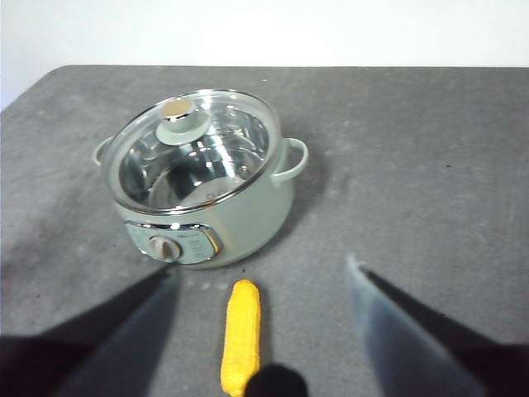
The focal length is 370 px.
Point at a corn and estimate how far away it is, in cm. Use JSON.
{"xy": [240, 335], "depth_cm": 40.9}
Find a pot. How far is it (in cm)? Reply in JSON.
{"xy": [240, 219], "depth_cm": 44.1}
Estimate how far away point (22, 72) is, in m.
1.060
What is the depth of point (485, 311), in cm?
41.7
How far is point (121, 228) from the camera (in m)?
0.591
